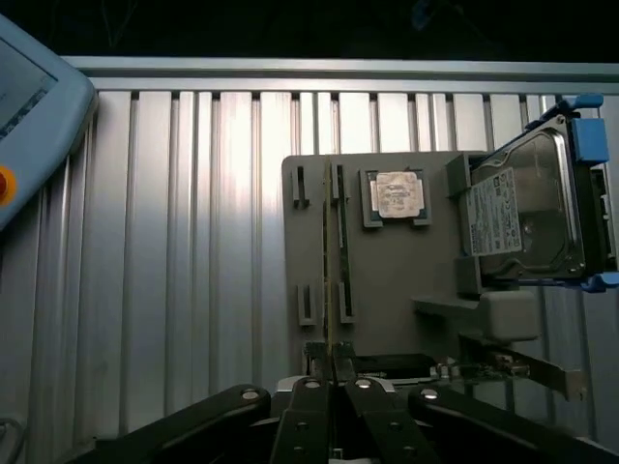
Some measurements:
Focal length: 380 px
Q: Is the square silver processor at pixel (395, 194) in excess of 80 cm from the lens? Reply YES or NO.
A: NO
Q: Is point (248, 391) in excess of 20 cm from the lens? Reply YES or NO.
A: NO
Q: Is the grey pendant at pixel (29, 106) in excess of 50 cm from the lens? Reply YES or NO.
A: NO
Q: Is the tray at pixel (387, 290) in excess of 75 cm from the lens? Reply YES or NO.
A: NO
